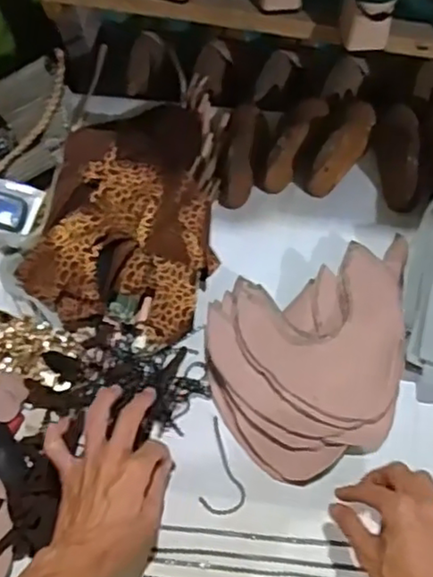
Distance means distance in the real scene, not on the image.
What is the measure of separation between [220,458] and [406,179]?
36.9 centimetres

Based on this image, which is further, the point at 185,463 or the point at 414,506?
the point at 185,463

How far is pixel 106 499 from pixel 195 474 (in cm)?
14.1

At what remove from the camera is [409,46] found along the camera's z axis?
28.57 inches

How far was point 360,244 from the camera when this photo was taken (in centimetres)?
71.2

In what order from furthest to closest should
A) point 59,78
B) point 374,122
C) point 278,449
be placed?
point 374,122, point 59,78, point 278,449

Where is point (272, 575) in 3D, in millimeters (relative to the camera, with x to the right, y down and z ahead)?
(54, 277, 612)

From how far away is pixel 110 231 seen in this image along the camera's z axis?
0.68m

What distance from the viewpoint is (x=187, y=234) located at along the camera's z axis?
685mm

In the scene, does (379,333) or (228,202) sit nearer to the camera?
(379,333)

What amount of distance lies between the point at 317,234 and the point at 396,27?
0.794ft

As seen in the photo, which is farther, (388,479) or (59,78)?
(59,78)

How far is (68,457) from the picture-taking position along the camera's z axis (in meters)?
0.56

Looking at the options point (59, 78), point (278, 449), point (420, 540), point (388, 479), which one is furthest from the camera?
point (59, 78)

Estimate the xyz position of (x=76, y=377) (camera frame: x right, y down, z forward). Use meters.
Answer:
(-0.144, 0.092, 0.666)

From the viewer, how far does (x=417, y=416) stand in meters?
0.65

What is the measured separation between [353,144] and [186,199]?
217 mm

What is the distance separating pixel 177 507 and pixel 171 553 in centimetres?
4.3

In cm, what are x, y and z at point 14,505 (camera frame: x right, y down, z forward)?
(-19.3, 20.8, 61.6)

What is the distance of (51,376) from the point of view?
675 mm

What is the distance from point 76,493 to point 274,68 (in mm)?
604

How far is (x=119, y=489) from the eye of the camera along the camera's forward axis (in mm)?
530

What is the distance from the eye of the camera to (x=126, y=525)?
52.6 cm
